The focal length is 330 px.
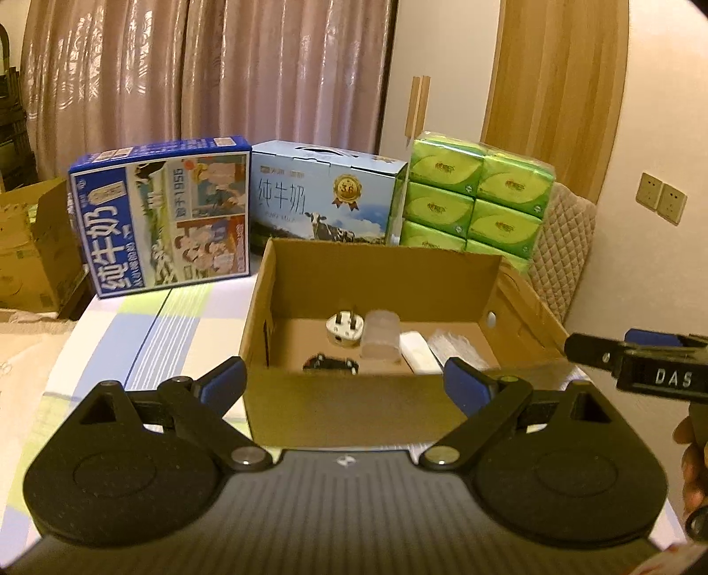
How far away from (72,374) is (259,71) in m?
1.312

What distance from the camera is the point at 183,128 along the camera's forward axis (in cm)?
114.6

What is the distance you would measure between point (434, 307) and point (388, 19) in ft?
4.173

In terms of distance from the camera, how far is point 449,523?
0.135ft

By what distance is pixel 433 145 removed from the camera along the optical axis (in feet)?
1.749

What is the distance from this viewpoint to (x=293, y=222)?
0.553 metres

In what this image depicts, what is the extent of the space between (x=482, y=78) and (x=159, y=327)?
0.807m

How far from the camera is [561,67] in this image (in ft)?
1.808

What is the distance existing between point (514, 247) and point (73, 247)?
1366mm

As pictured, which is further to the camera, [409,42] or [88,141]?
[88,141]

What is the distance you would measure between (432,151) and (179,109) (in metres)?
1.154

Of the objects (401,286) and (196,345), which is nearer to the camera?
(196,345)

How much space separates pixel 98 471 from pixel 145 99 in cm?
156.1

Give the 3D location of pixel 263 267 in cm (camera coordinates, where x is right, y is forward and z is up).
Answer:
(-8.8, 34.7, 1.4)

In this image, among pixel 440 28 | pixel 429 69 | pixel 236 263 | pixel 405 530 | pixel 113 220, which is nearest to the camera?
pixel 405 530

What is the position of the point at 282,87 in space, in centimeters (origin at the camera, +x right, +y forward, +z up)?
(-26.2, 118.5, 80.0)

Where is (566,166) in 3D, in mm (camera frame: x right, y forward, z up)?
(595, 707, 307)

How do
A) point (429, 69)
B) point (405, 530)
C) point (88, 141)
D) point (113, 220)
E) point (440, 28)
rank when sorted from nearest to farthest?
point (405, 530)
point (113, 220)
point (440, 28)
point (429, 69)
point (88, 141)

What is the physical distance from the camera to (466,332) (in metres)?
0.486

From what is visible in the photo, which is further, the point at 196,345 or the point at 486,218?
the point at 486,218

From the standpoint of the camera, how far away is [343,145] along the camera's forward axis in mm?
1377

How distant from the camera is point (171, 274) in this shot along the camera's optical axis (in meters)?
0.479

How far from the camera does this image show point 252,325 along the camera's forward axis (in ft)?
0.894
